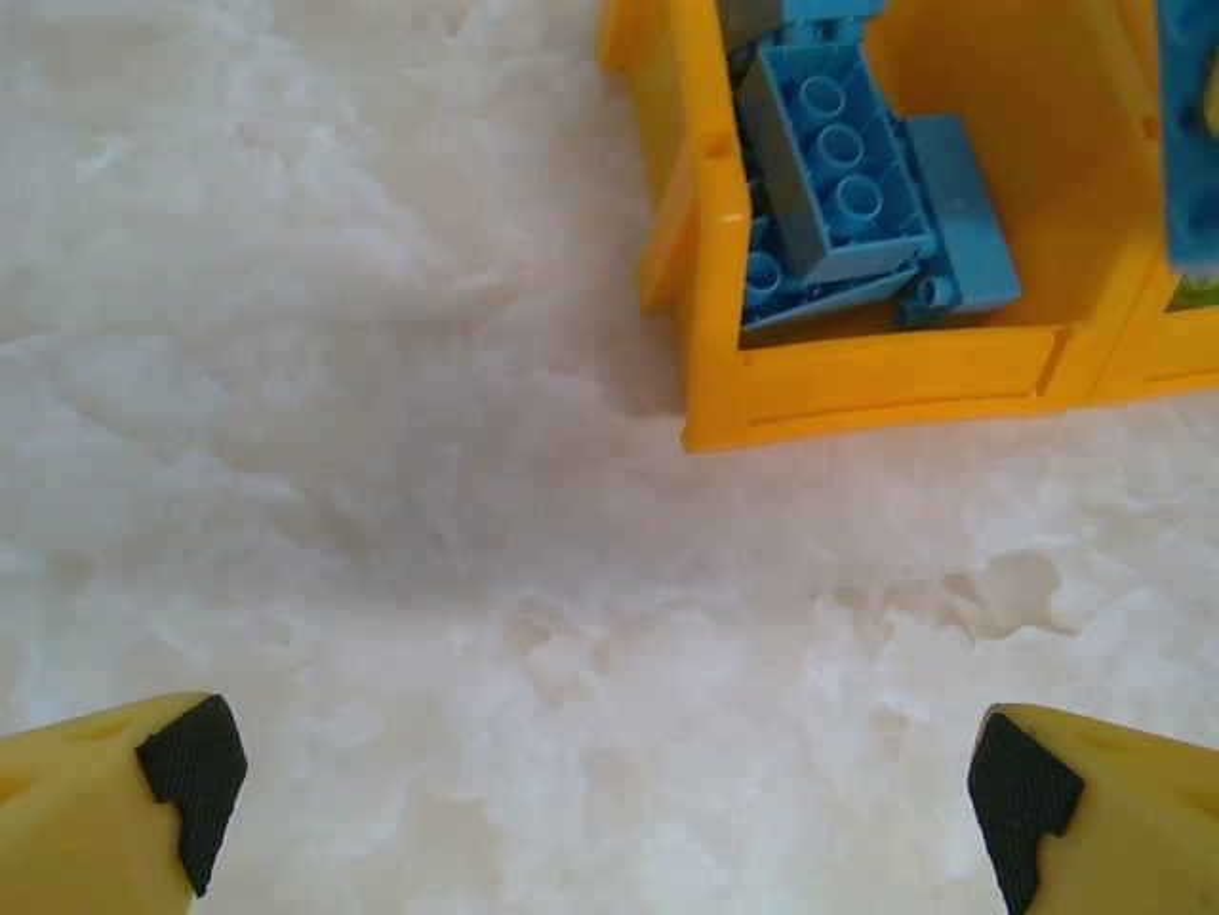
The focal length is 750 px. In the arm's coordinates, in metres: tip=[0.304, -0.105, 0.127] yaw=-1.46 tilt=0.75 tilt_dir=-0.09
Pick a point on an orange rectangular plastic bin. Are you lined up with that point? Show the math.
Orange rectangular plastic bin: at (1048, 81)
Going straight down, the gripper lands at: (525, 706)
Error right in the picture ≈ 0.134 m
Error up in the picture ≈ 0.166 m
Picture right, in the arm's axes = (cos(yaw), sin(yaw)) = (cos(-1.46), sin(-1.46)) = (0.111, -0.994)
Picture up, in the arm's axes = (-sin(yaw), cos(yaw)) = (0.994, 0.111)
Move = error right · picture right + error up · picture up = 0.134 · (0.111, -0.994) + 0.166 · (0.994, 0.111) = (0.180, -0.115) m
New position = tip + move = (0.304, -0.105) + (0.180, -0.115) = (0.484, -0.220) m
Distance to move = √(0.180² + (-0.115)²) = 0.214 m
Lined up (within 0.02 m)? 0.214 ≥ 0.02, so no
